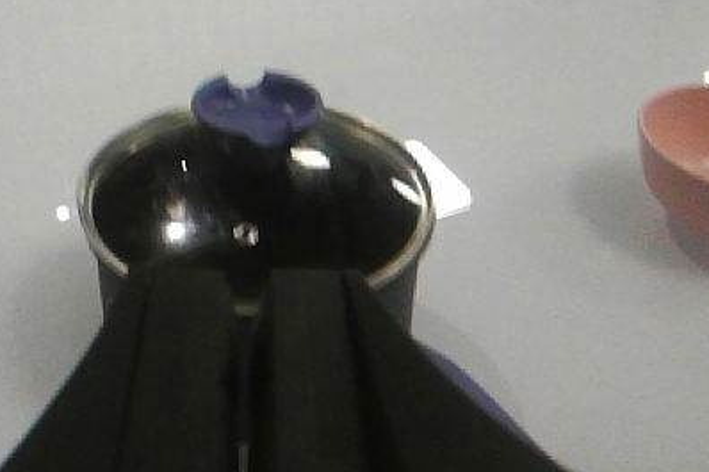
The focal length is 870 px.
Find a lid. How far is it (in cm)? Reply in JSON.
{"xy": [159, 191], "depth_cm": 41.5}
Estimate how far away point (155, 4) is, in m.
0.833
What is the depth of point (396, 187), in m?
0.421
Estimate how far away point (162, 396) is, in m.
0.086
